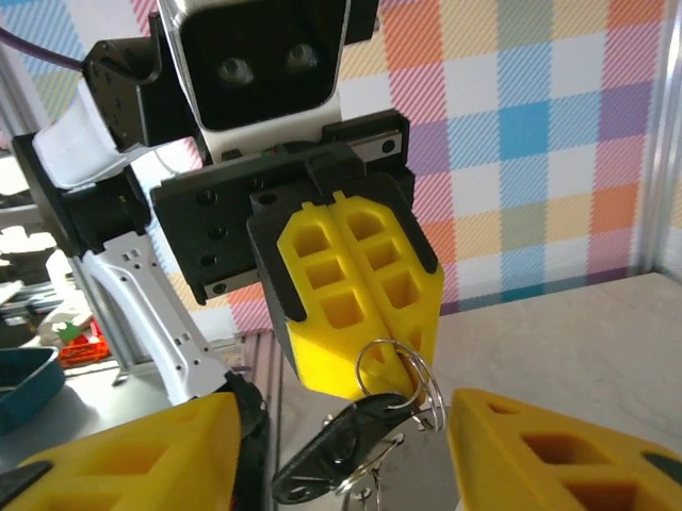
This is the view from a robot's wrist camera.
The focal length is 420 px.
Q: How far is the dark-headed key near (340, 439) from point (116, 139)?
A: It comes to 25.2 cm.
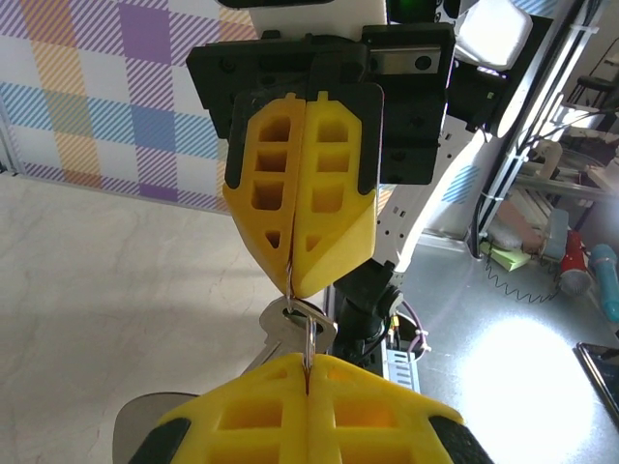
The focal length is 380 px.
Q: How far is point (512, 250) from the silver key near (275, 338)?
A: It comes to 77.6 cm.
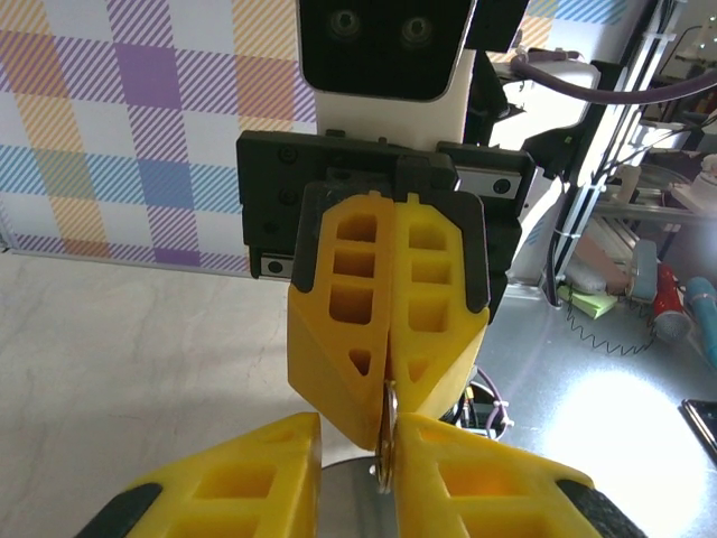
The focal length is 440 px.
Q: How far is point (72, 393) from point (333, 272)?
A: It comes to 56.8 cm.
